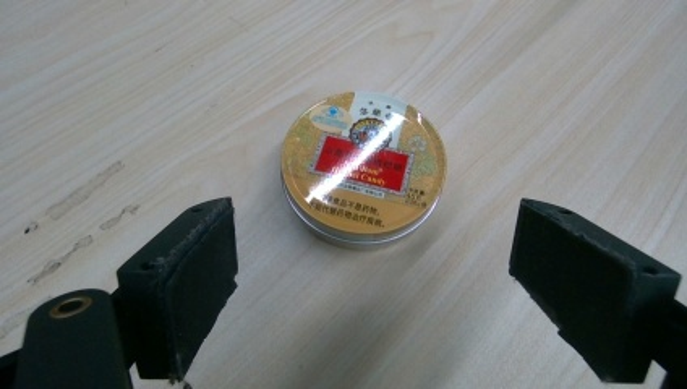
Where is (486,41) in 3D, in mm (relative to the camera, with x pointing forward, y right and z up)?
(212, 88, 93)

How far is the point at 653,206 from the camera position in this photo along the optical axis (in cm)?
16.4

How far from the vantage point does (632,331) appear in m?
0.06

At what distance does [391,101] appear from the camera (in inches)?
6.33

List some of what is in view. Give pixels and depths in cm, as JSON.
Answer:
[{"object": "small round tin", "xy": [363, 167], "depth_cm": 14.6}]

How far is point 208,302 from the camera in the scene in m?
0.08

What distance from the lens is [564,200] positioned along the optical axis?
0.542ft

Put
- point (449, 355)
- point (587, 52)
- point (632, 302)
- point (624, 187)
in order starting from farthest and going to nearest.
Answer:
point (587, 52) > point (624, 187) > point (449, 355) > point (632, 302)

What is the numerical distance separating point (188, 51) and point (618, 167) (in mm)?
243

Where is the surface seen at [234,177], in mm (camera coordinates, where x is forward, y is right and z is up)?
(171, -53, 8)

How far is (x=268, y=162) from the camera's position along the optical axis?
0.17 meters

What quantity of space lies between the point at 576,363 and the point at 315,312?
10.4 cm

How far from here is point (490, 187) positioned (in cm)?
16.9

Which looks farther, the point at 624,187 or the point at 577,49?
the point at 577,49

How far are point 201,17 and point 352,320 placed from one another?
0.670 feet

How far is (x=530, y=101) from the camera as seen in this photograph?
19.1cm

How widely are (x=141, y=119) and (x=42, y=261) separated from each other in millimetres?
81

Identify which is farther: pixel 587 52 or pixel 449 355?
pixel 587 52
